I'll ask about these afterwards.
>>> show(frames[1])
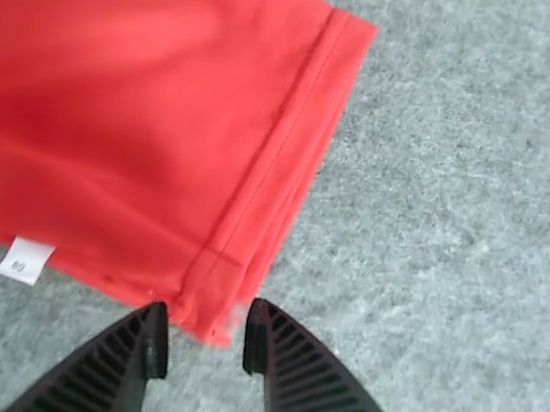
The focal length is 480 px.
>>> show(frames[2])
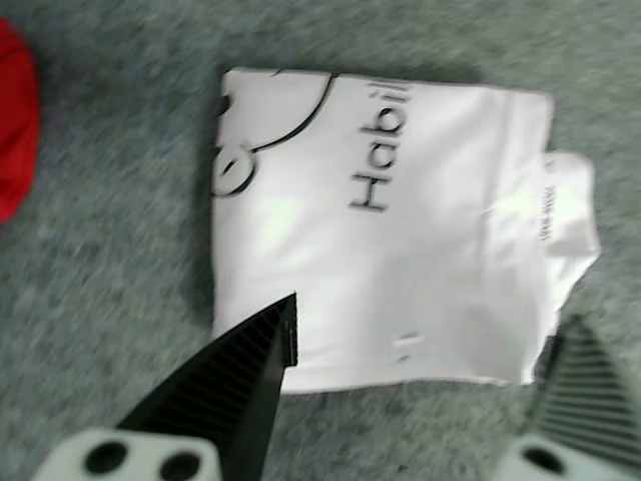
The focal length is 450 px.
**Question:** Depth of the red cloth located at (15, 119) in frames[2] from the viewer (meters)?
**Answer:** 0.209 m.

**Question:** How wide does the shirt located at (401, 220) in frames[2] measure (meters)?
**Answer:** 0.180 m.

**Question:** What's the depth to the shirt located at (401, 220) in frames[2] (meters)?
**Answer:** 0.205 m.

